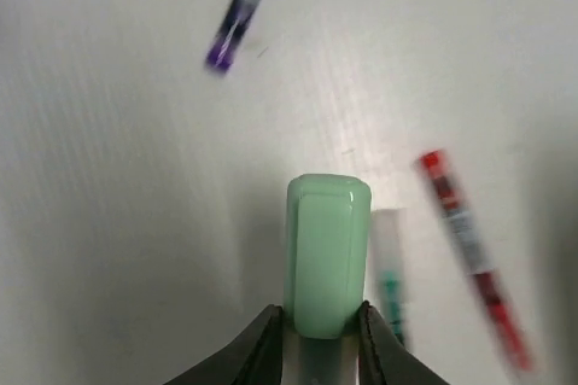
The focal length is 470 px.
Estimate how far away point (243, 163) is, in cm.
20.6
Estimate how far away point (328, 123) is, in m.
0.210
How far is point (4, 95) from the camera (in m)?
0.185
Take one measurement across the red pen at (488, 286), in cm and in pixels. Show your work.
Physical size ≈ 12.4 cm
Opposite edges: (429, 153), (526, 370)
Size in pixels = √((526 − 429)² + (370 − 153)²) = 238 px
